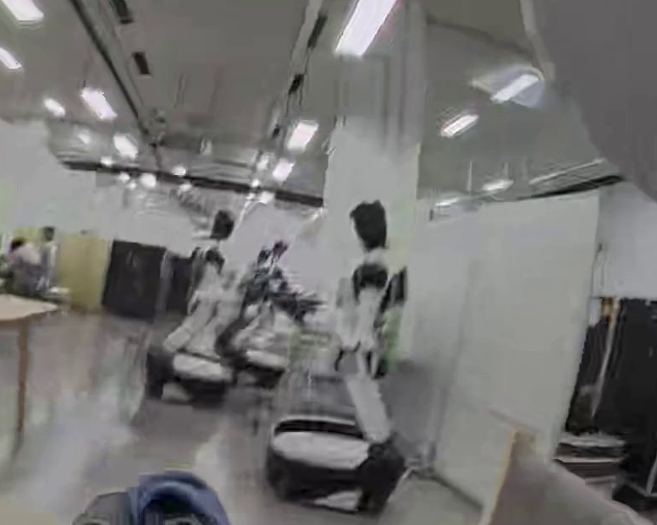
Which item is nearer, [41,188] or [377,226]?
[377,226]

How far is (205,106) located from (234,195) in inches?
74.45

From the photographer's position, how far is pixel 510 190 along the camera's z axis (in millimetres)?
9419

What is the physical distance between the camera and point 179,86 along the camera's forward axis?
8.631 m

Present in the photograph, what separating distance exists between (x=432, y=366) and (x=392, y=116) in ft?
12.145

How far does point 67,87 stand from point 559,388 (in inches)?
336.08

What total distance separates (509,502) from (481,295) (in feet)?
7.490

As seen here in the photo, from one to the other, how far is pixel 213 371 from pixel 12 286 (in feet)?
12.388

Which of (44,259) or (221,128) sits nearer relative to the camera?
(44,259)

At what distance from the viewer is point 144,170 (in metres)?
7.951

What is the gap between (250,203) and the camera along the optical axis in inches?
338.67

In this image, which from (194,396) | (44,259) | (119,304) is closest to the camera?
(194,396)

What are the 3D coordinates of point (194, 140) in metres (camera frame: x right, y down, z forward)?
(-2.425, -2.338, 8.695)

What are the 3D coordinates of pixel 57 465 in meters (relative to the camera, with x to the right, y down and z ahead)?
(-1.222, 0.983, 1.871)

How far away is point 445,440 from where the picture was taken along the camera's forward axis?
9.978 ft

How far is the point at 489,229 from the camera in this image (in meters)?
3.102

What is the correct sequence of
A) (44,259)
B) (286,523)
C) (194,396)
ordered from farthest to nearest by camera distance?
(44,259) → (194,396) → (286,523)

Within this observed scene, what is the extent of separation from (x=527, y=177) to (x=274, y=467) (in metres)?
8.727

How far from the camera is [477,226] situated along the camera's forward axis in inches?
127.26

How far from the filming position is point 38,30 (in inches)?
258.63

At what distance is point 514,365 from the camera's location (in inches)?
104.33

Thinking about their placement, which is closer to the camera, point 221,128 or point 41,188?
point 41,188

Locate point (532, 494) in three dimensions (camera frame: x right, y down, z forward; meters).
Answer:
(0.419, 0.405, 0.816)
